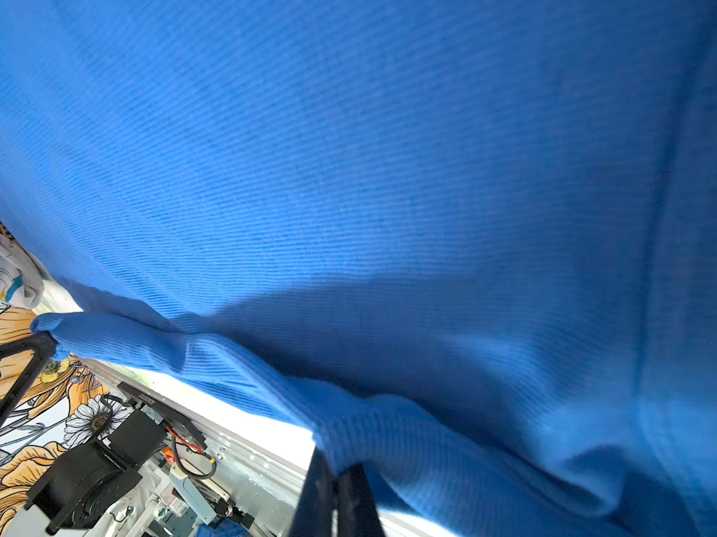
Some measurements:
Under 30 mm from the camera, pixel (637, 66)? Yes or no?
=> No
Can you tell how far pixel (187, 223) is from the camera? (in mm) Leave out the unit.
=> 102
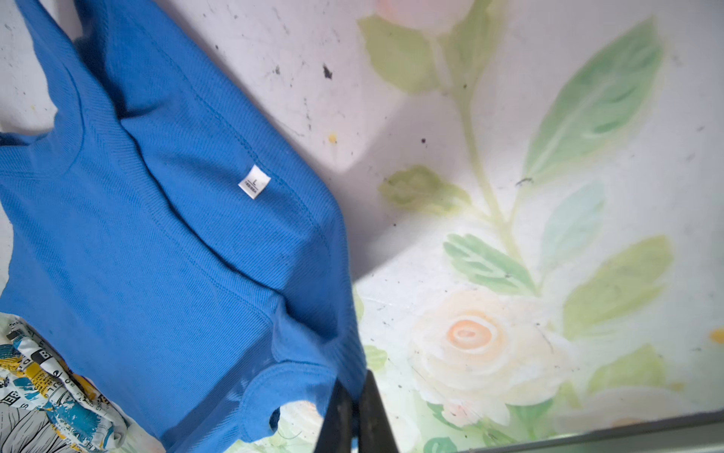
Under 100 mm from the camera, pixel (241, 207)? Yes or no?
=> No
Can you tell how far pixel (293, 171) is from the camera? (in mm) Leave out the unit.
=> 135
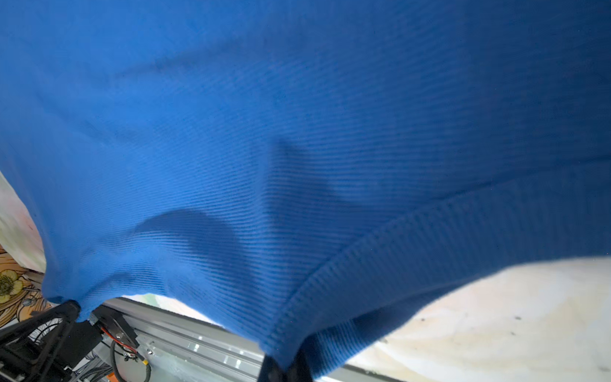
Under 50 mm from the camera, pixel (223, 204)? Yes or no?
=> No
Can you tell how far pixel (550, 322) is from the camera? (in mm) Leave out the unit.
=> 93
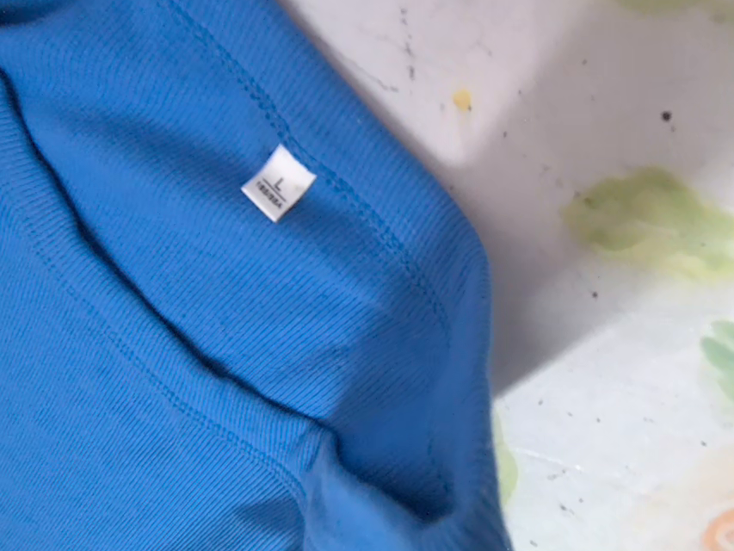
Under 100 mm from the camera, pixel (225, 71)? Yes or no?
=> No
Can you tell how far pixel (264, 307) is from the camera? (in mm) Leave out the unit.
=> 172
